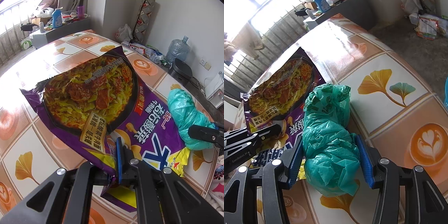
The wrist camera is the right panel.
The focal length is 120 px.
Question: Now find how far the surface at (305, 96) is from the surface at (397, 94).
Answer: 13.9 cm

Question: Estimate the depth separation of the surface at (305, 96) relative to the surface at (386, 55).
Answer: 3.8 cm

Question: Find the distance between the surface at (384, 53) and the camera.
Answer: 16.0 cm

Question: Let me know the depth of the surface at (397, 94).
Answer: 12.2 cm

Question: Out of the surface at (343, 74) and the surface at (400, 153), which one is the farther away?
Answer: the surface at (343, 74)

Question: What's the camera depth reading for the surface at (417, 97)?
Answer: 11.0 cm

